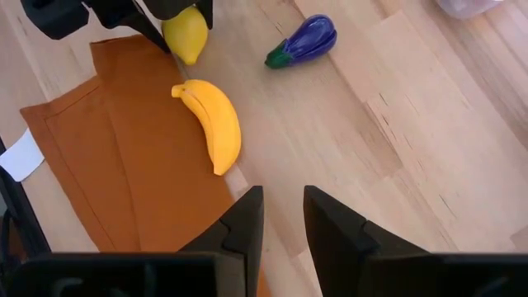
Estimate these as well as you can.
If the eggplant rolls and bumps the banana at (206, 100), does the banana get pushed right or left as the camera sees it?
left
After turning the picture upside down, would the banana end up nearer the bottom edge than the eggplant?
no
To crop this photo so the banana is cut out but the eggplant stays in, which side should be trimmed: left or right?
left
From the middle of the image, which direction, right or left, should a sideways sweep go so that it meets the cloth at (120, 139) on its way to the border?
left
